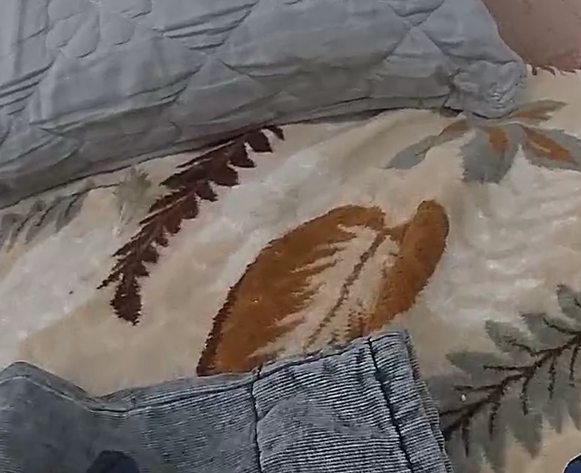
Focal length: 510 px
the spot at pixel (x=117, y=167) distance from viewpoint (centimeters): 34
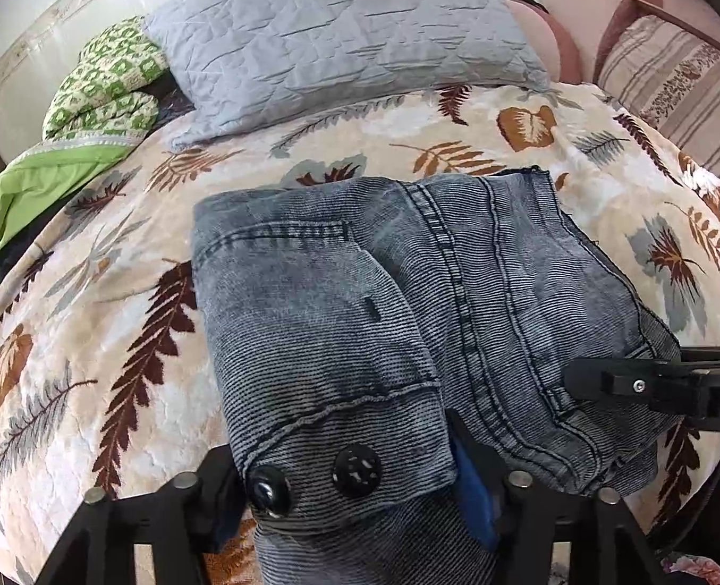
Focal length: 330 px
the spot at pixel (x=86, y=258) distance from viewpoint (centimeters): 30
